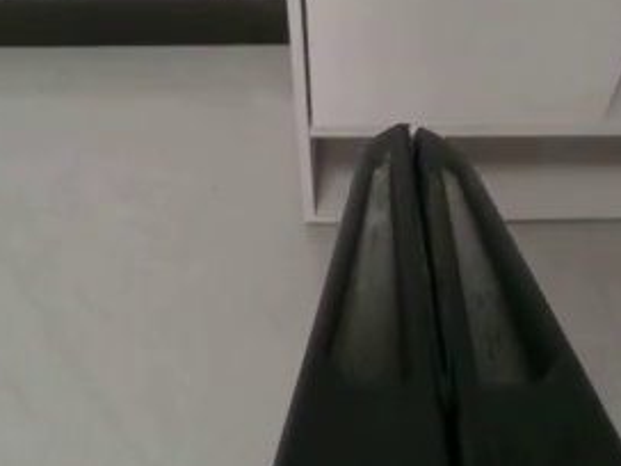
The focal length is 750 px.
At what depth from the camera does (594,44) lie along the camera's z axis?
551 millimetres

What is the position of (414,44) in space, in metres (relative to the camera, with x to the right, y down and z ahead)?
(0.078, -0.142, 0.552)

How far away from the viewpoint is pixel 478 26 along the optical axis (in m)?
0.539

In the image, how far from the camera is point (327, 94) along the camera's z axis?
23.43 inches

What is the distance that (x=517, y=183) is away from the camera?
750 millimetres

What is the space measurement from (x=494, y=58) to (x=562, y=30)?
55 mm

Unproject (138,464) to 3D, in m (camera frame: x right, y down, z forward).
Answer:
(-0.141, 0.189, 0.634)

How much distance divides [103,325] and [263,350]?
0.491 ft

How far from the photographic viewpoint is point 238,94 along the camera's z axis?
0.857 metres

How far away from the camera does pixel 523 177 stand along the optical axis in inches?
29.59

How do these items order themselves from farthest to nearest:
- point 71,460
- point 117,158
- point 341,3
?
1. point 117,158
2. point 71,460
3. point 341,3

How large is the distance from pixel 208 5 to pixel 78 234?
299 millimetres

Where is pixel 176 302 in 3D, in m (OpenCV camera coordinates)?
(-0.125, 0.064, 0.716)

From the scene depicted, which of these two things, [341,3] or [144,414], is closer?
[341,3]

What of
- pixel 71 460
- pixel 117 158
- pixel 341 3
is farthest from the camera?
pixel 117 158

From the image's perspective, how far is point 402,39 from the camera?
55.0 cm

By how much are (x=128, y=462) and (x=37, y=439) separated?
0.081 metres

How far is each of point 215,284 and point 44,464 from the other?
0.210 meters

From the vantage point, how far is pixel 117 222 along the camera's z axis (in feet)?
2.511

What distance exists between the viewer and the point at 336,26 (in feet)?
1.767

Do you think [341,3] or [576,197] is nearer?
[341,3]

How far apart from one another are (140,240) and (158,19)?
28.0 cm
